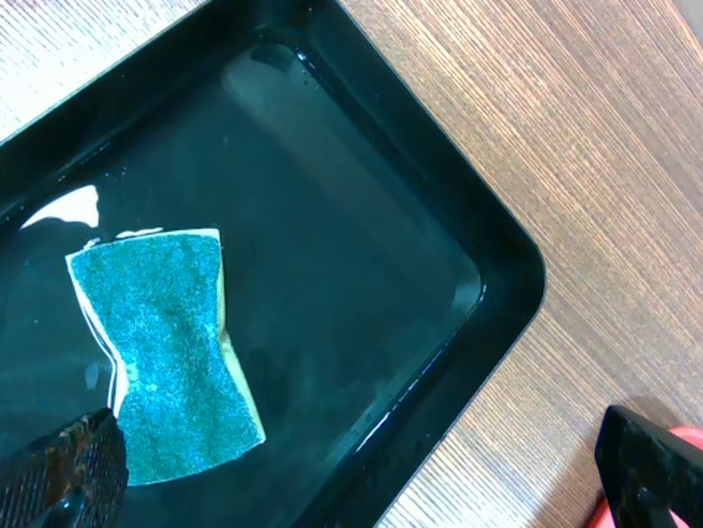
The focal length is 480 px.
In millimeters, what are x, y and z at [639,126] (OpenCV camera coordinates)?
(191, -91, 310)

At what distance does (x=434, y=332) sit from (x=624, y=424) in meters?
0.155

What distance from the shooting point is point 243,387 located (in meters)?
0.181

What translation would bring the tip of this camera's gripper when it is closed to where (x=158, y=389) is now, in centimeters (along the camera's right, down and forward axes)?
(-6.9, 1.0, 7.4)

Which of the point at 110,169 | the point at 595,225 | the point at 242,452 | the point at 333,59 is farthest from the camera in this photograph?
the point at 595,225

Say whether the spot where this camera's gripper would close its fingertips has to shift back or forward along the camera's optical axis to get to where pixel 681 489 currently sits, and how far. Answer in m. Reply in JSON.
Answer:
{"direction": "back", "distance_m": 0.026}

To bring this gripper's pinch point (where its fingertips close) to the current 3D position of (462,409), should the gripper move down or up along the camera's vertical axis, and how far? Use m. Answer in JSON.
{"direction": "down", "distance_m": 0.026}

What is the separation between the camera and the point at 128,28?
0.210 meters

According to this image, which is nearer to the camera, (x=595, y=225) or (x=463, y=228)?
(x=463, y=228)

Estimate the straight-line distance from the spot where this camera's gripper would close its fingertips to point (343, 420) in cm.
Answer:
13.1

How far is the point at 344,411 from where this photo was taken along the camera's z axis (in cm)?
22.1

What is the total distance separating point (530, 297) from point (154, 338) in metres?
0.161

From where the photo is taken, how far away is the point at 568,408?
268 mm

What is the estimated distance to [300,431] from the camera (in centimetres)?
21.3

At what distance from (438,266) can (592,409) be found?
0.131 m

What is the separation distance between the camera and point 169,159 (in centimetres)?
20.6

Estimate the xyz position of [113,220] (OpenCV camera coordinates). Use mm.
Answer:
(-98, -18, 197)

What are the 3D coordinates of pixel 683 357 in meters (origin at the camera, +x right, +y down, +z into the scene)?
(0.216, 0.061, 0.302)

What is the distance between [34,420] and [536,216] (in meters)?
0.261

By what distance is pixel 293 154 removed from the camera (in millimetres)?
225

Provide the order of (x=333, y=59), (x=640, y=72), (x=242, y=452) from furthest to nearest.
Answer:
(x=640, y=72) → (x=333, y=59) → (x=242, y=452)

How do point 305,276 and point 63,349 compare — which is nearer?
point 63,349

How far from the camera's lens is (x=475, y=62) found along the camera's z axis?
0.270 metres

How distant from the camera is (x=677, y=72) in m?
0.327

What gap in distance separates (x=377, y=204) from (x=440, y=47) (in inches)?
4.00

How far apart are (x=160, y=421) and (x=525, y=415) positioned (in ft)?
0.615

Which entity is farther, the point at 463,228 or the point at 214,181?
the point at 463,228
